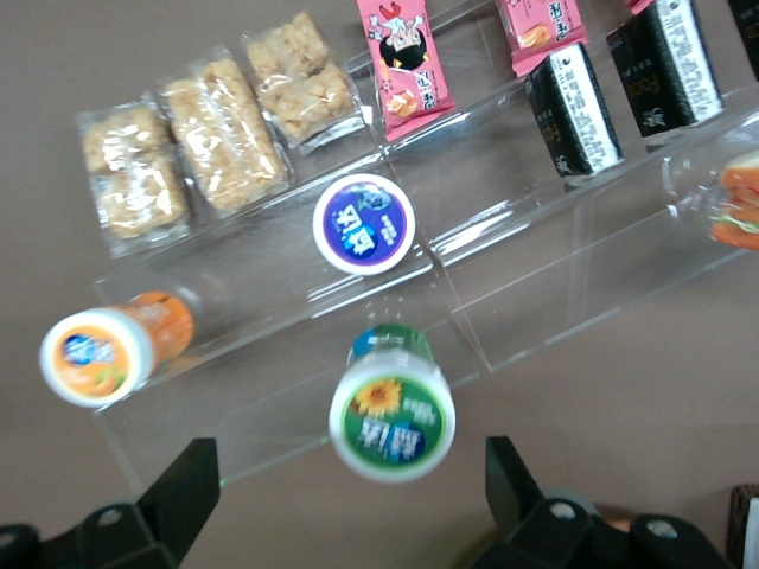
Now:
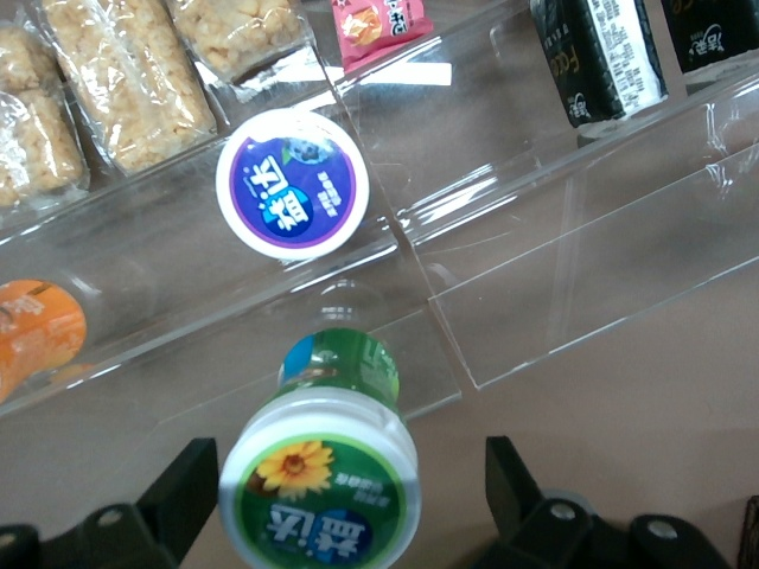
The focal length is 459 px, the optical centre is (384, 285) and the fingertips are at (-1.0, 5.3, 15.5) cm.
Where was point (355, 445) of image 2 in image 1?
[415, 381]
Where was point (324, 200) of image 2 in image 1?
[385, 234]
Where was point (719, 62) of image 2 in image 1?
[664, 132]
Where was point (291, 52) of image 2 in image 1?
[344, 120]
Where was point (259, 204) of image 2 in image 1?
[341, 237]
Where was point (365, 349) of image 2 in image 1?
[412, 335]
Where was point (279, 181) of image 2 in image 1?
[355, 221]
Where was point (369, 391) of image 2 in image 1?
[421, 354]
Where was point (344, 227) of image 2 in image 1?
[398, 251]
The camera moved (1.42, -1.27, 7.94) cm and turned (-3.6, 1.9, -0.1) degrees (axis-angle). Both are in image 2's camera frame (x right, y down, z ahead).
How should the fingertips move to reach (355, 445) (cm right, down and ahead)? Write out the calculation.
In image 1: (415, 381)
Lens distortion: small
With the camera's turn undone = (415, 381) rotated by (3.6, -1.9, 0.1) degrees = (399, 351)
Disparity in y = 351 − 445 = -94 px
Pixels from centre = 351 − 285 = 66 px
Depth = (focal length × move down − pixels from centre × move ahead) / disparity = (459 × (-1.27) − 66 × 7.94) / (-94) = (-582.93 − 524.04) / (-94) = -1106.97 / (-94) = 11.8 cm
Right of the camera = (x − centre x) × depth / focal length = (355 − 384) × 11.8 / 459 = -0.7 cm
Down from the camera = (y − centre y) × depth / focal length = (445 − 285) × 11.8 / 459 = 4.1 cm
Offset = (right, down, depth) − fingertips = (-0.7, 4.1, 11.8) − (-1.0, 5.3, 15.5) = (0.3, -1.2, -3.7) cm
Would closing now pinch that exact spot? maybe
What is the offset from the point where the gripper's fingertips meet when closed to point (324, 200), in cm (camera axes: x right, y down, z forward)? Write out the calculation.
In image 1: (385, 234)
Lens distortion: small
With the camera's turn undone = (385, 234) rotated by (3.6, -1.9, 0.1) degrees = (370, 205)
Disparity in x = 370 − 324 = 46 px
Pixels from centre = 370 − 384 = -14 px
Depth = (focal length × move right − pixels from centre × move ahead) / disparity = (459 × 1.42 − (-14) × 7.94) / 46 = (651.78 − (-111.16)) / 46 = 762.94 / 46 = 16.6 cm
Right of the camera = (x − centre x) × depth / focal length = (324 − 384) × 16.6 / 459 = -2.2 cm
Down from the camera = (y − centre y) × depth / focal length = (200 − 285) × 16.6 / 459 = -3.1 cm
Offset = (right, down, depth) − fingertips = (-2.2, -3.1, 16.6) − (-1.0, 5.3, 15.5) = (-1.2, -8.4, 1.1) cm
Would closing now pinch that exact spot? no
